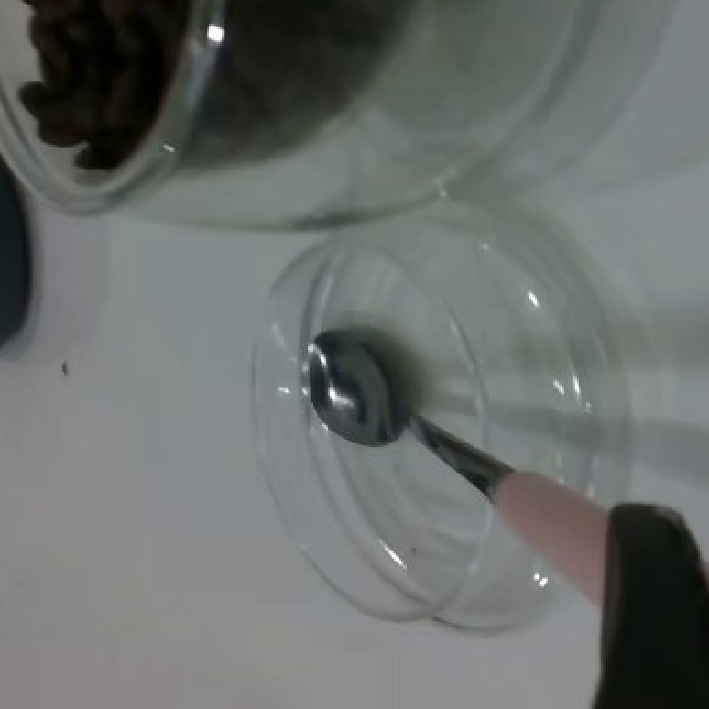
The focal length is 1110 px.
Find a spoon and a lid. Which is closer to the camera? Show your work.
Spoon: at (359, 389), depth ~ 23.7 cm
Lid: at (490, 301), depth ~ 21.5 cm
Depths: 21.5 < 23.7
Answer: lid
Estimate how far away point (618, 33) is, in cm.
18.6
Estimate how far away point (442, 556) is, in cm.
23.7
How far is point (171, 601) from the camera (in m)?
0.333
